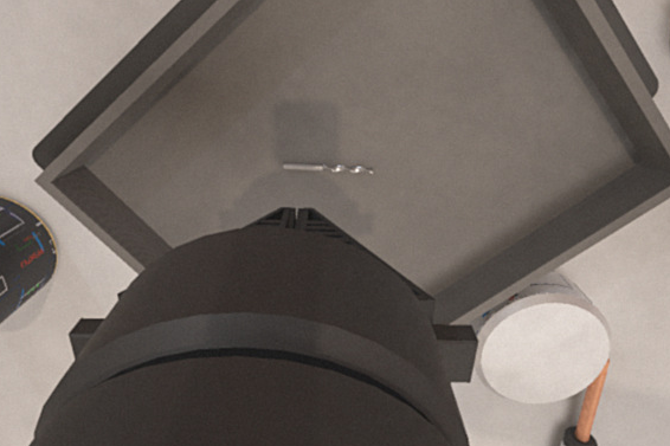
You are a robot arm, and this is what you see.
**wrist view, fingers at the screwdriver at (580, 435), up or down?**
down

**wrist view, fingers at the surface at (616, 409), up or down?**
down

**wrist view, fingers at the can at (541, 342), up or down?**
down

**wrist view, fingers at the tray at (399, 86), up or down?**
up

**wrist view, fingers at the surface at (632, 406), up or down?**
down

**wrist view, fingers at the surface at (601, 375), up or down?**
down

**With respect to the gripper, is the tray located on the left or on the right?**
right

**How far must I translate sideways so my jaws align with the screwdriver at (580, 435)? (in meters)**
0.194 to the right

